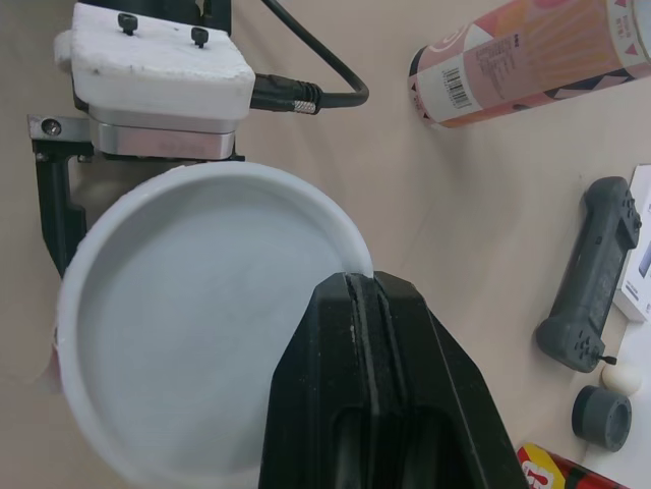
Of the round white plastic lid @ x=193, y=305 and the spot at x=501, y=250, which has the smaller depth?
The round white plastic lid @ x=193, y=305
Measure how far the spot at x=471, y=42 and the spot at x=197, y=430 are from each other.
About 26.9 centimetres
